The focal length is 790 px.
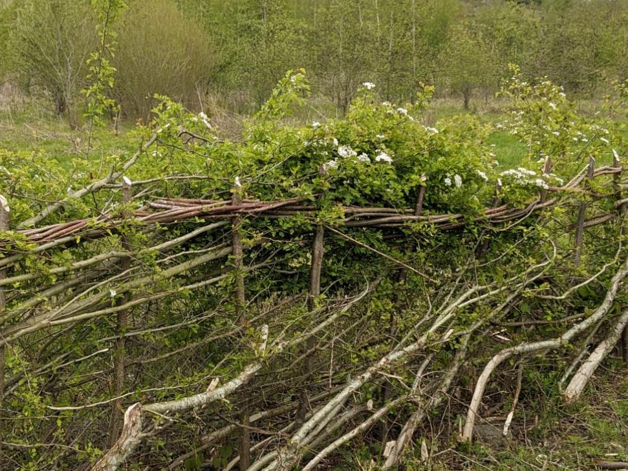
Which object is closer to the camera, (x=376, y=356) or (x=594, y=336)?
(x=376, y=356)

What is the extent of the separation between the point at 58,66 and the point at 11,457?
1817 centimetres

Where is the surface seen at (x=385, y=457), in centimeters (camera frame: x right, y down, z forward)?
(38, 119, 422)

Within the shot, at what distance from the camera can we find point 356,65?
2212cm

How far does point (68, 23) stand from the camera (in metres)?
19.2

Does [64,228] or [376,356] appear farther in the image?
[376,356]

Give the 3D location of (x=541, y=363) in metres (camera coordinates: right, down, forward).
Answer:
(1.50, 0.85, 5.30)

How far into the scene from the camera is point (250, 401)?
13.0 ft

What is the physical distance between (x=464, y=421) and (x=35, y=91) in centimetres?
2320

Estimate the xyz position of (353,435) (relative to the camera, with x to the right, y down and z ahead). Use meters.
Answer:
(0.20, 1.01, 3.98)

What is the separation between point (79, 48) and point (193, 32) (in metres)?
3.55

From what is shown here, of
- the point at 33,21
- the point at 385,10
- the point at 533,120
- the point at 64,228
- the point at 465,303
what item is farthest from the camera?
the point at 385,10

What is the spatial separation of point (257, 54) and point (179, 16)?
247 cm

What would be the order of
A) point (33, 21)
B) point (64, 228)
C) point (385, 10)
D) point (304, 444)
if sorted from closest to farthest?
point (64, 228) < point (304, 444) < point (33, 21) < point (385, 10)

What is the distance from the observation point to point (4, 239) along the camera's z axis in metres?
2.79

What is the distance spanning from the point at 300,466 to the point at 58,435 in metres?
1.32

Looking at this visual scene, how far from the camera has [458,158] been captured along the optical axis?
4.57m

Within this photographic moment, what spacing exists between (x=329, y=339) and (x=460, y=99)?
1150 inches

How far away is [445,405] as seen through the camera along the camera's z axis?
4.72 meters

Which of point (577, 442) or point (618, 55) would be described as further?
point (618, 55)

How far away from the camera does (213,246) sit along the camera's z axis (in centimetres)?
372

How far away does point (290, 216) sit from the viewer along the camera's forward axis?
3.86 meters

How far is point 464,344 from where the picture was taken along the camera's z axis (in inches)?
178
